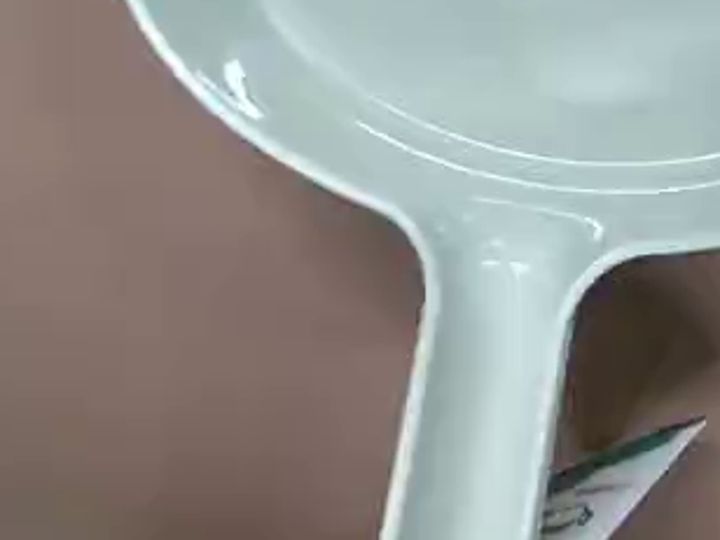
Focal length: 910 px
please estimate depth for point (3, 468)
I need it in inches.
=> Approximately 11 inches.
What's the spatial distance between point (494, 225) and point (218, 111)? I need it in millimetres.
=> Approximately 60 millimetres.
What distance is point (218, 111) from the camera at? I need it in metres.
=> Approximately 0.19 metres.
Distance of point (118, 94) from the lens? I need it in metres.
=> Approximately 0.26 metres.
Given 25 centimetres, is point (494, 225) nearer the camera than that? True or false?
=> True.
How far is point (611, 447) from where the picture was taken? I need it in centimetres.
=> Approximately 24 centimetres.
